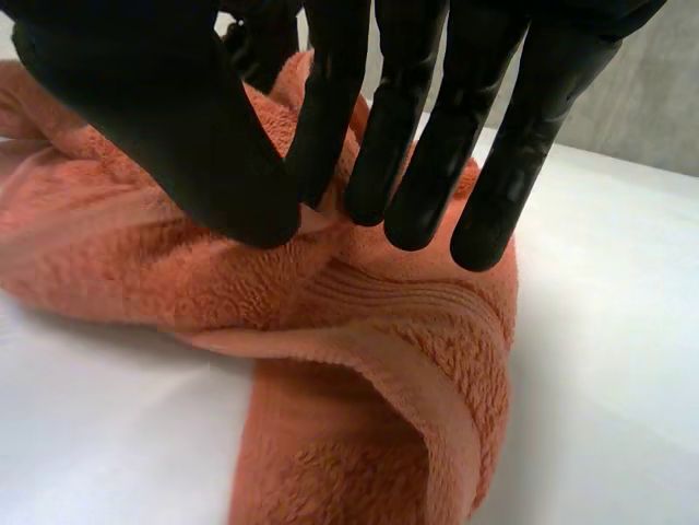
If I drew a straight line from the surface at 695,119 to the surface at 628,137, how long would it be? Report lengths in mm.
Straight line: 69 millimetres.
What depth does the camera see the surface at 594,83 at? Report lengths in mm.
Estimated at 571 millimetres.
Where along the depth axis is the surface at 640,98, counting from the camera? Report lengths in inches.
The surface at 640,98 sits about 21.4 inches away.
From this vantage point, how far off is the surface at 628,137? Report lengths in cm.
About 56.3 centimetres.
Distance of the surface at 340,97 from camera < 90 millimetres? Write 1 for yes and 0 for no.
0
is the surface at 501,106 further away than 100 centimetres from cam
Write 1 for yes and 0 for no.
0
